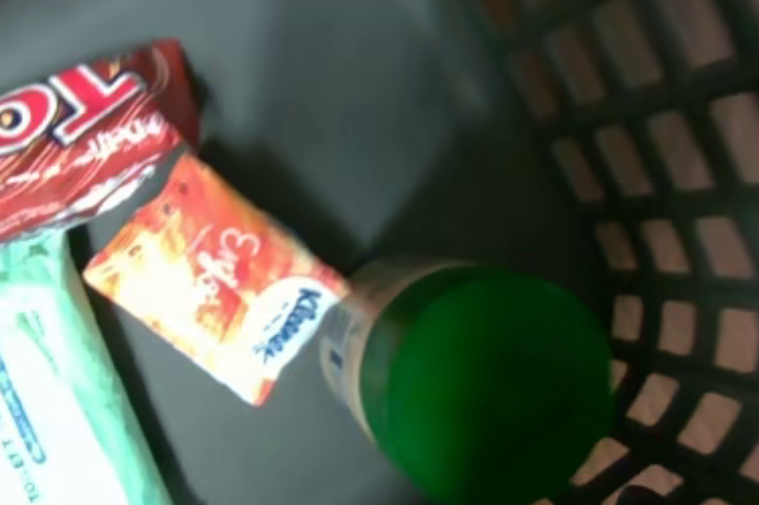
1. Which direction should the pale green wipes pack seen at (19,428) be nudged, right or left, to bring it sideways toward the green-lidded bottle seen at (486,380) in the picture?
right
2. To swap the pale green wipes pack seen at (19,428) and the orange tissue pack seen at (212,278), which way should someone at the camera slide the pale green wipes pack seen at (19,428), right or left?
right
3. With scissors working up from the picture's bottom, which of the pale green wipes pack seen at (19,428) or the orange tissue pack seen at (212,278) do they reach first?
the pale green wipes pack
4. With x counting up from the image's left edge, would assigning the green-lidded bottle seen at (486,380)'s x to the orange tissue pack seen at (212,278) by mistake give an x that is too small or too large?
too large
